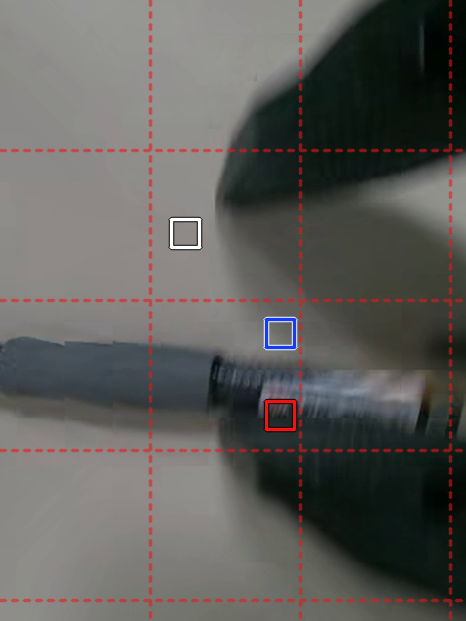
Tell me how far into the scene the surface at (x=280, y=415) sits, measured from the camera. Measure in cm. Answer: Approximately 9.8 cm.
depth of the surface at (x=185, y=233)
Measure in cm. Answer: Approximately 10.7 cm.
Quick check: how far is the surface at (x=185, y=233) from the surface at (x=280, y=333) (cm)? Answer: Approximately 2.5 cm.
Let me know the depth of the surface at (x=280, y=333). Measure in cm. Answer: Approximately 10.3 cm.
